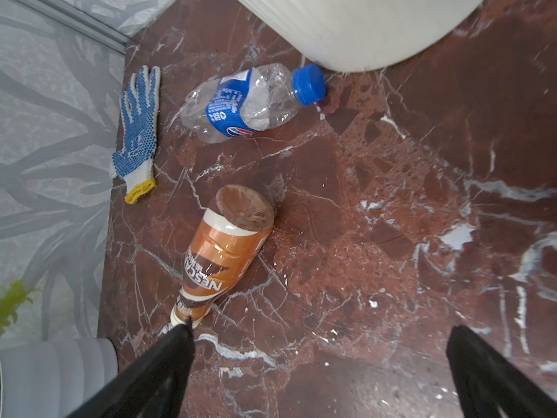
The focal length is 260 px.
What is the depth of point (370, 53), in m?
0.200
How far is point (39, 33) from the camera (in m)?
0.463
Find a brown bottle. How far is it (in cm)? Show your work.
Position in the image: (235, 227)
Edge pixels: (191, 243), (242, 274)
Apparent size = √((242 - 191)² + (274 - 243)²) = 60 px
Physical size ≈ 5.2 cm
Distance from the camera = focal length · physical size / apparent size = 260 · 5.2 / 60 = 22.5 cm
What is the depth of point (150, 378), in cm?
7.1
